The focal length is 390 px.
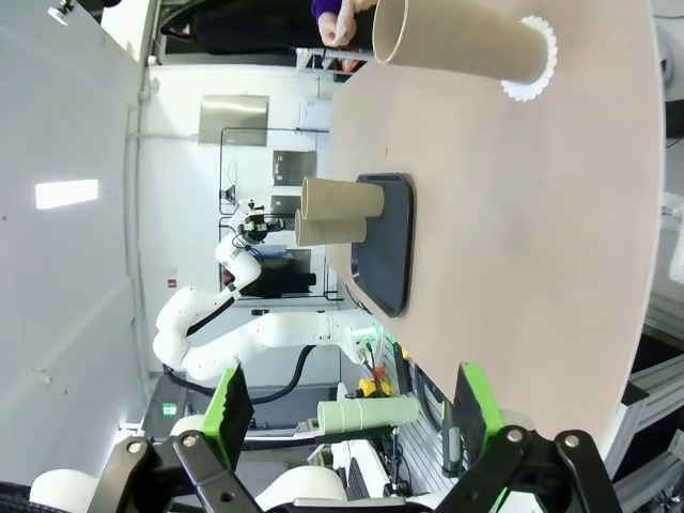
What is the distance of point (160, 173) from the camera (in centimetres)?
412.4

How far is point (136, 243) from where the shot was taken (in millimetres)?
4097

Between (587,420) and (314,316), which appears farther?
(314,316)

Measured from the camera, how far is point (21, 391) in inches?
67.23

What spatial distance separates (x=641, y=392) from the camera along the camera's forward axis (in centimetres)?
38.3

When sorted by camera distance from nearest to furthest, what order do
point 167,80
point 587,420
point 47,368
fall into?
point 587,420, point 47,368, point 167,80

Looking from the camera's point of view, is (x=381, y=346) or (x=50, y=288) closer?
(x=381, y=346)

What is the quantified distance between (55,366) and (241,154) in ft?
9.92

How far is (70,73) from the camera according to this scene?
2.14m

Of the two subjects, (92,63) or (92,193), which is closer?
(92,63)

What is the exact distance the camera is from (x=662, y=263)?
2.706ft

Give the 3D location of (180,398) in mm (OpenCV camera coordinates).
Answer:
(-2229, 1755, 4644)

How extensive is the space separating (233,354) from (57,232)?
224.9 cm

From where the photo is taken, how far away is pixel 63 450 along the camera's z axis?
210.1 centimetres

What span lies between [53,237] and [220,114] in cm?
250.3

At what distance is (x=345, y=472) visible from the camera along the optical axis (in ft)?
4.67

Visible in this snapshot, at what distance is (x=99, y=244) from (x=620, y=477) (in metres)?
3.96

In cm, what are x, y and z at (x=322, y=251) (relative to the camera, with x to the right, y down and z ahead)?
(-30.2, -17.5, 464.2)

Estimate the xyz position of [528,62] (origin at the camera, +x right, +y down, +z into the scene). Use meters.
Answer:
(0.171, -0.193, 0.305)

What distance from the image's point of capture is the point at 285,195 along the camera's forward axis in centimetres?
443.4

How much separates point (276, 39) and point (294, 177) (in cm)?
231.1

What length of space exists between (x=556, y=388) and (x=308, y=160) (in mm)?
4350

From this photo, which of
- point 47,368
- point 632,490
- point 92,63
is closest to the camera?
point 632,490
